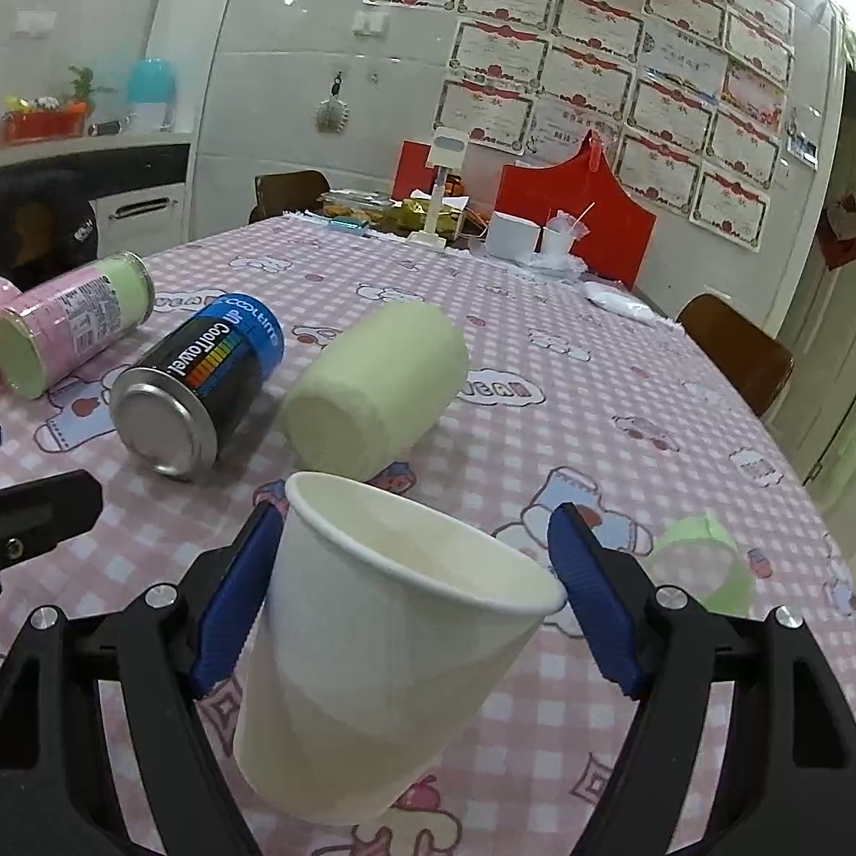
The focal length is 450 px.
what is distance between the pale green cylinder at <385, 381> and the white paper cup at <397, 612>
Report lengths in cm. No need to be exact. 15 cm
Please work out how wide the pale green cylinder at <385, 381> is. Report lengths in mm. 68 mm
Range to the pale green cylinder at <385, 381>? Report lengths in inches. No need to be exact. 8 in
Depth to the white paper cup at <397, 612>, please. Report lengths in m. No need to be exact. 0.07 m
